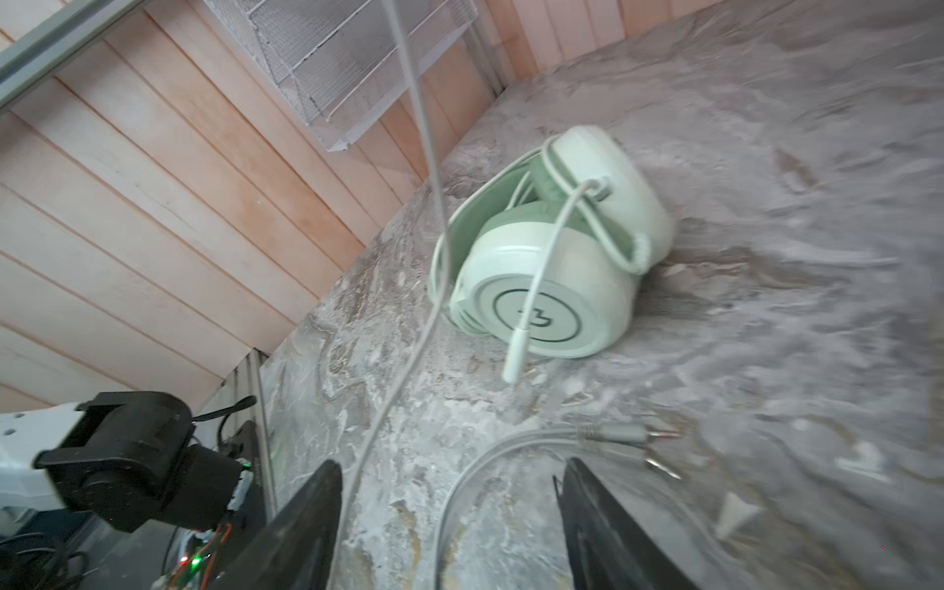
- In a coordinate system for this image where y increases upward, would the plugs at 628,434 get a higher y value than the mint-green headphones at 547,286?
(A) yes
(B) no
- B
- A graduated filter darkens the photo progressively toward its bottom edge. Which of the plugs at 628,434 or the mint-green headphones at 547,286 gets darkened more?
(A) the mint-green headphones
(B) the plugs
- B
